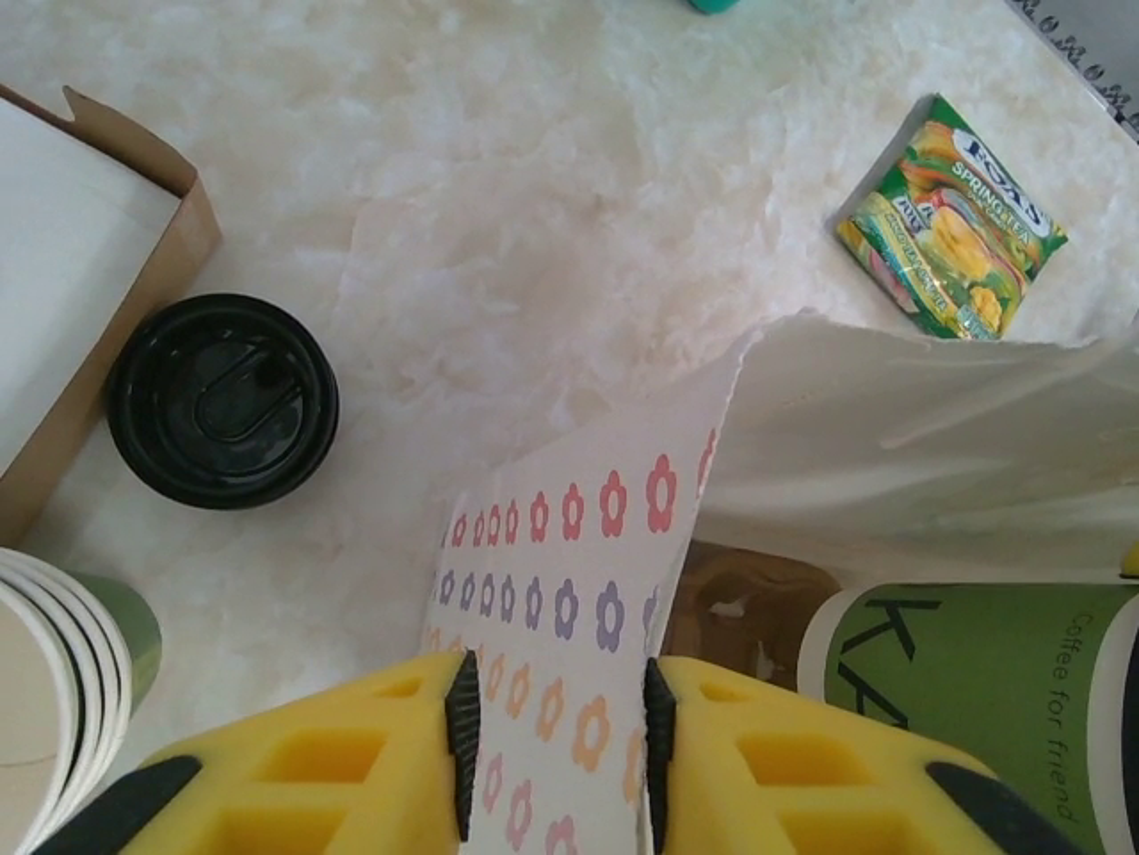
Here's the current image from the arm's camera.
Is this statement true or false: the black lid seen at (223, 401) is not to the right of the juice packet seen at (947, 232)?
True
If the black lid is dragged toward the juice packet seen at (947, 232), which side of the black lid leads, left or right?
Right
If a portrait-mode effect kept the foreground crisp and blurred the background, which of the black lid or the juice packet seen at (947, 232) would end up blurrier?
The juice packet
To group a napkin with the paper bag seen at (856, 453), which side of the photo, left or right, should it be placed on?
Right
